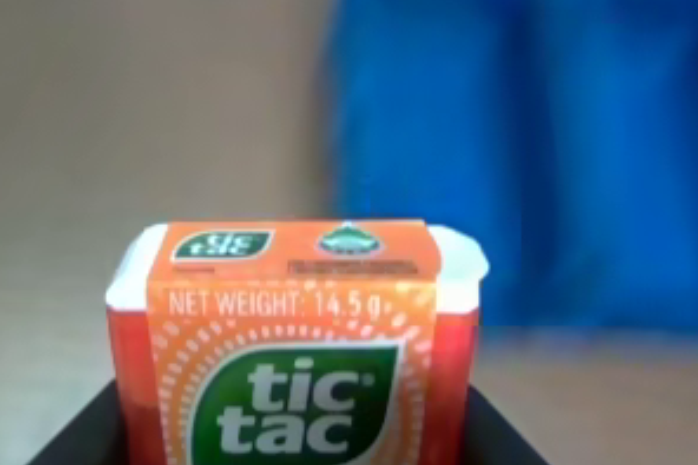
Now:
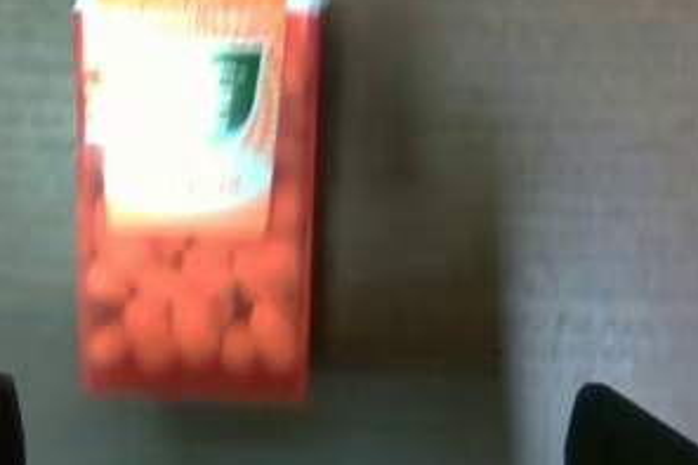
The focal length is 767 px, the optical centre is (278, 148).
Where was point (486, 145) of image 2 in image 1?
out of view
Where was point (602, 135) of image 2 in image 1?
out of view
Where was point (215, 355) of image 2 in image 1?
out of view
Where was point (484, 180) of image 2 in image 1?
out of view
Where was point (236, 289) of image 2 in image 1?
out of view
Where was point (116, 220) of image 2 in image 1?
out of view
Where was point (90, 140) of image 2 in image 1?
out of view
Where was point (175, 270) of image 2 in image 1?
out of view
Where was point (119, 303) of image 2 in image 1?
out of view
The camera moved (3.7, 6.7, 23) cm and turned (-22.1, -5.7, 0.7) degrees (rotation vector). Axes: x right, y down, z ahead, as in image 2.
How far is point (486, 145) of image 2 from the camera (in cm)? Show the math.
Match in image 1: out of view, so can't triangulate
Depth ≈ 13.1 cm
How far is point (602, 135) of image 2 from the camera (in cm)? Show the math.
Match in image 1: out of view, so can't triangulate
Depth ≈ 13.0 cm
